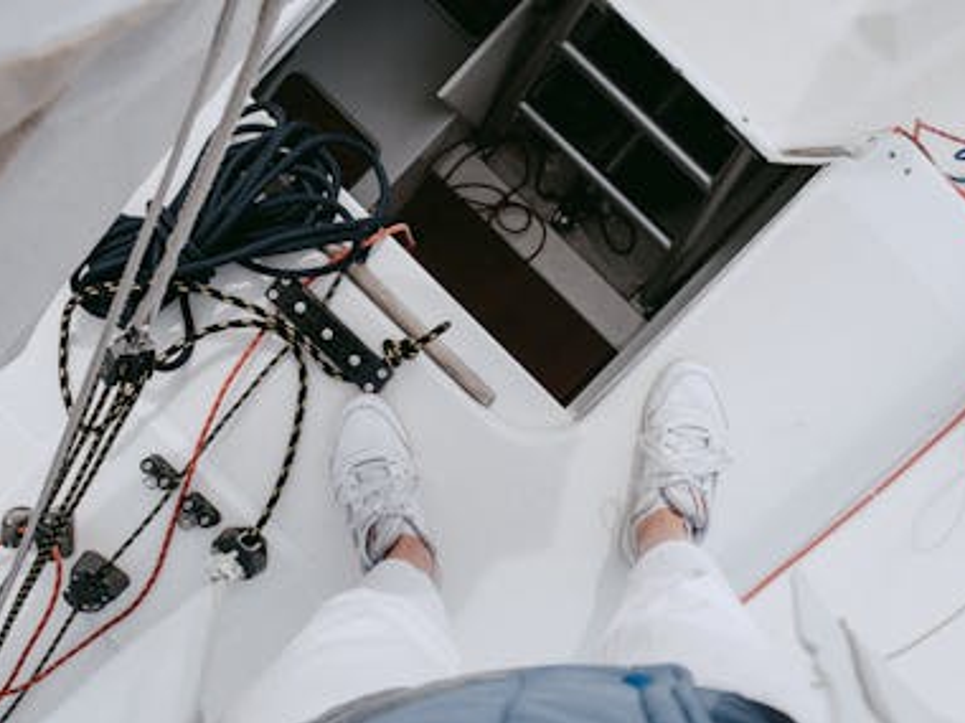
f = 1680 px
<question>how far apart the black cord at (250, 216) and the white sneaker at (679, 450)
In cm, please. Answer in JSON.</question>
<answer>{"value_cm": 62.0}</answer>
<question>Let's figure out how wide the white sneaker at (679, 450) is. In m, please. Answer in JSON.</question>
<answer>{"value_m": 0.117}</answer>
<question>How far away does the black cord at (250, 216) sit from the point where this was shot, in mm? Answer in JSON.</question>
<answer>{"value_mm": 2146}</answer>
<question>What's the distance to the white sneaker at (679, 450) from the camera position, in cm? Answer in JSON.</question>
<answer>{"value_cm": 211.7}</answer>
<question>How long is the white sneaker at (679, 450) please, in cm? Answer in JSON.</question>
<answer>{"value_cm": 25.9}</answer>
